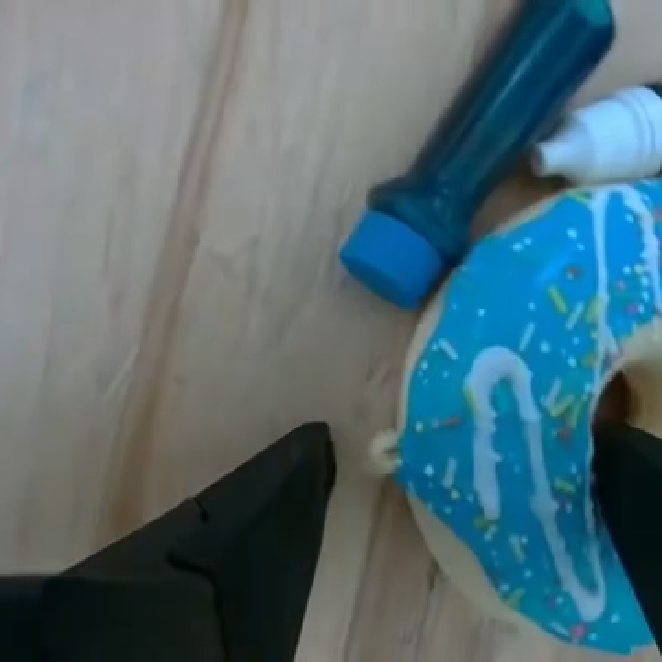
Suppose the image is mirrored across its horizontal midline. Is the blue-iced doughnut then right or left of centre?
Right

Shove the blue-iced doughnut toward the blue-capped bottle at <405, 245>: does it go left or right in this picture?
Left

